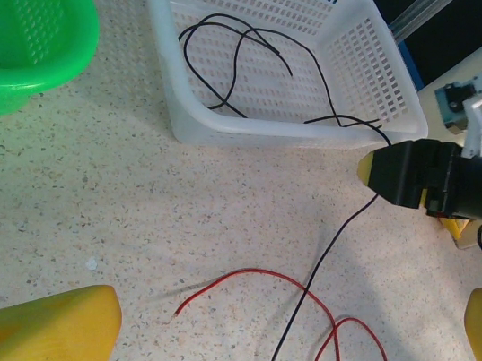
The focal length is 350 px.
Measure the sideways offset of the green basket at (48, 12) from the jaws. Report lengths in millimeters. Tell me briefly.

184 millimetres left or so.

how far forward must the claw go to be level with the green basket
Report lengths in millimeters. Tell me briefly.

Looks like 217 millimetres.

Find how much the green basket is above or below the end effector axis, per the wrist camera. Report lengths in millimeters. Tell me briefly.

It's 66 millimetres up.

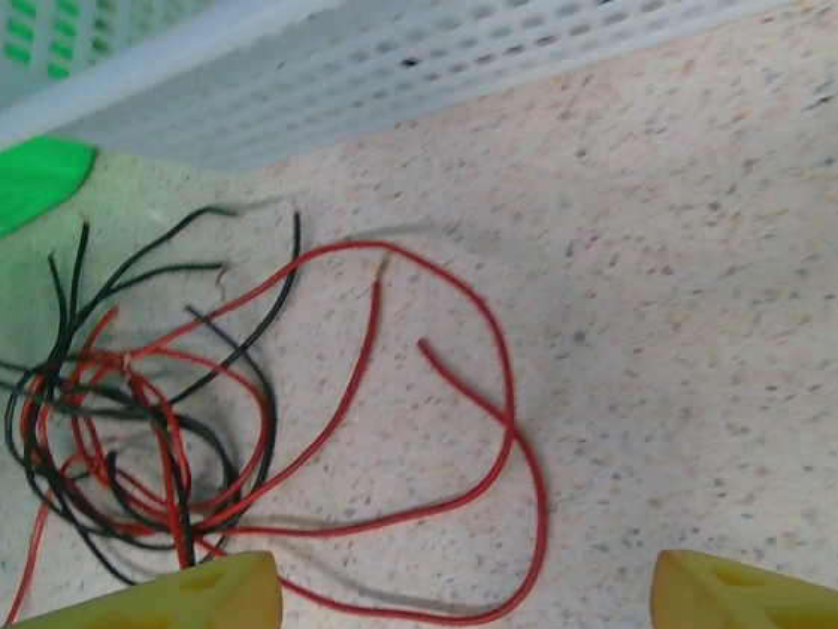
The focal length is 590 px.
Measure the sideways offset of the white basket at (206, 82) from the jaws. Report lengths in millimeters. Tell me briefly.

81 millimetres left or so.

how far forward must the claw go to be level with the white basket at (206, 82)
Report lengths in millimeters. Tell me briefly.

Looks like 137 millimetres.

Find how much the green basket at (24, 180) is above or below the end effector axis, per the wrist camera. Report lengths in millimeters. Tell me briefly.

It's 22 millimetres up.

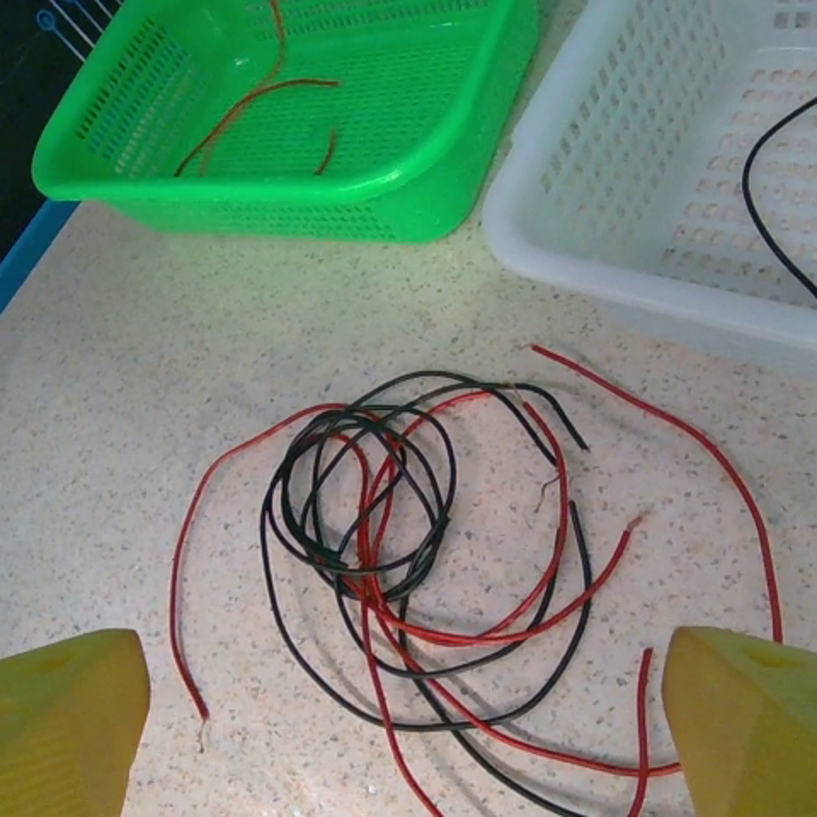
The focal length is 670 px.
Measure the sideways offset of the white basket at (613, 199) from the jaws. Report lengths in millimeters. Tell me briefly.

106 millimetres right or so.

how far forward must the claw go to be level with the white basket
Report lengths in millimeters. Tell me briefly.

Looks like 276 millimetres.

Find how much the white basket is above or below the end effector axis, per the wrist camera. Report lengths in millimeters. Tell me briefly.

It's 22 millimetres up.

